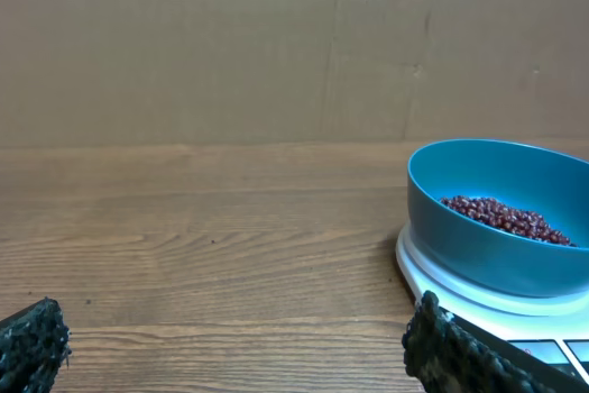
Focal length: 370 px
Prompt: The gripper needs to line up with the scale at (467, 292); what side-to-side move does that take, in cm? Positive means left.
Response: -17.2

Prompt: The scale at (467, 292): still ahead of the fingertips after they advance 7.6 centimeters in the direction they face? Write 1 for yes and 0 for no.
Response: 1

Prompt: how far away is the bowl at (507, 254) from the camera in this shot
(in cm)
Response: 23.9

Prompt: For alignment with the bowl at (507, 254), is a left correction of the hand required? Write 1 for yes and 0 for no.
Response: 0

